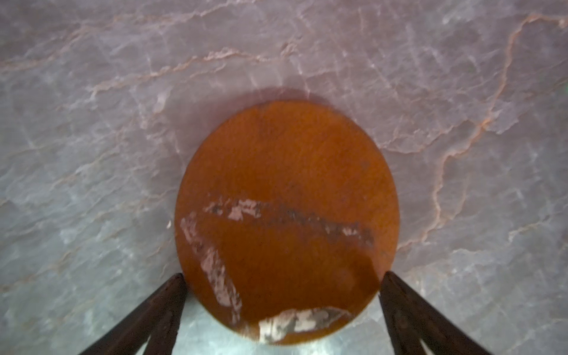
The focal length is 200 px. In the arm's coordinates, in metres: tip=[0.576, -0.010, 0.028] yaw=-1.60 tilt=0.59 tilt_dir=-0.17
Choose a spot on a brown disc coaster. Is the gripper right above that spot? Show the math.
Brown disc coaster: pixel (285, 199)
Where the gripper would land: (278, 286)
Gap right in the image ≈ 0.003 m
Gap up in the image ≈ 0.038 m
Image right, in the arm's axes = (cos(yaw), sin(yaw)) = (cos(-1.60), sin(-1.60)) = (-0.029, -1.000)
Image up, in the arm's axes = (-sin(yaw), cos(yaw)) = (1.000, -0.029)
Move = gap right · image right + gap up · image up = 0.003 · (-0.029, -1.000) + 0.038 · (1.000, -0.029) = (0.038, -0.004) m
Target = tip + move = (0.576, -0.010) + (0.038, -0.004) = (0.614, -0.014) m
Length of the move = √(0.038² + (-0.004)²) = 0.038 m
Lined up (within 0.02 m)? 0.038 ≥ 0.02, so no
